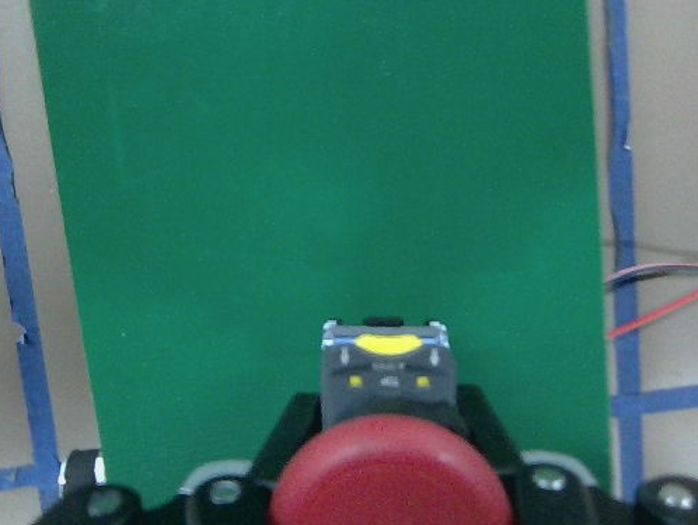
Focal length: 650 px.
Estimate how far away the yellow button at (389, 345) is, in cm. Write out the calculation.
Physical size ≈ 1.5 cm
Opposite edges: (356, 345), (421, 345)
Apparent size = 421 - 356 = 65 px
Distance from the camera = focal length × physical size / apparent size = 650 × 1.5 / 65 = 15.0 cm
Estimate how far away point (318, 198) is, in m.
0.180
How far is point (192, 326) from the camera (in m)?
0.184
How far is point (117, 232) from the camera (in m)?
0.180
